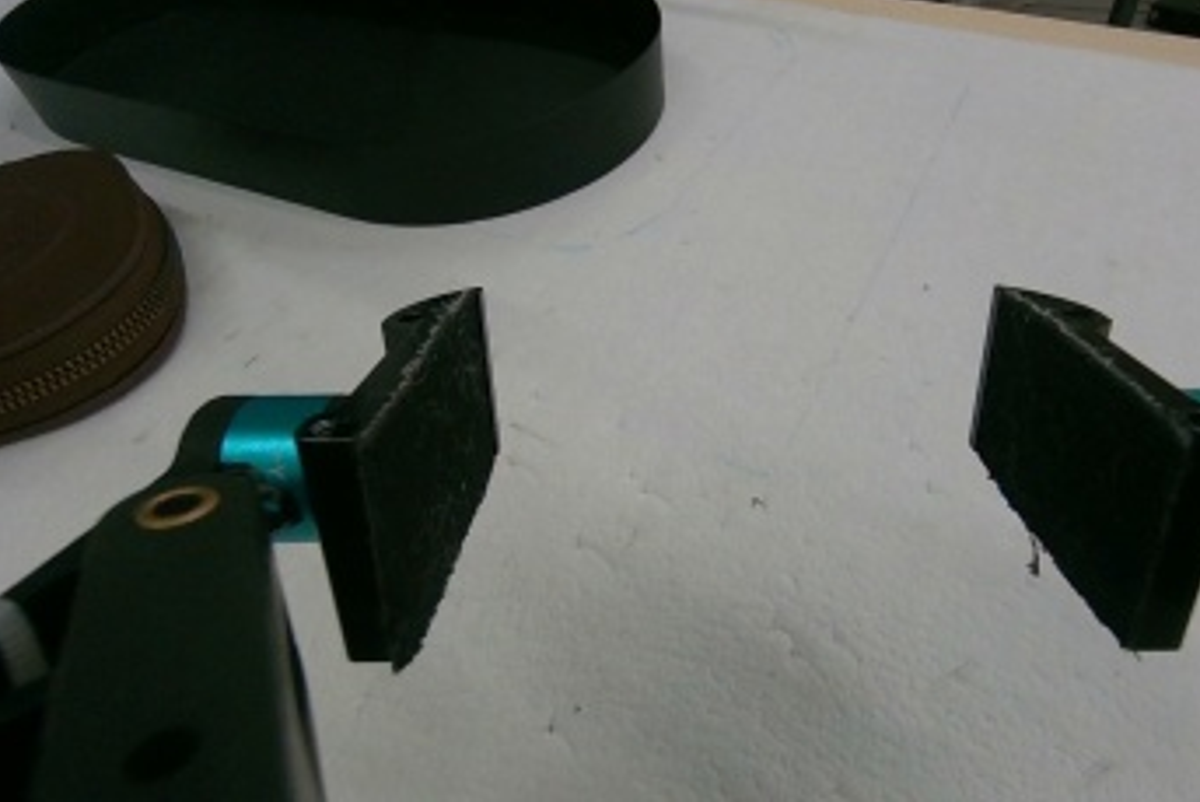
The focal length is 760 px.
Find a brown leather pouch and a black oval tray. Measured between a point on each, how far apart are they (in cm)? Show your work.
Brown leather pouch: at (61, 274), depth: about 20.2 cm
Black oval tray: at (400, 92), depth: about 31.8 cm
Offset across the image: about 10.5 cm
Depth offset = 31.8 - 20.2 = 11.6 cm
Straight-line distance = sqrt(offset across the image^2 + depth offset^2) = sqrt(10.5^2 + 11.6^2) = 15.6 cm
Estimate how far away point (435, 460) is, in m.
0.092
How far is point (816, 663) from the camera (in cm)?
14.6
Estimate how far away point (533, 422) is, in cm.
19.2
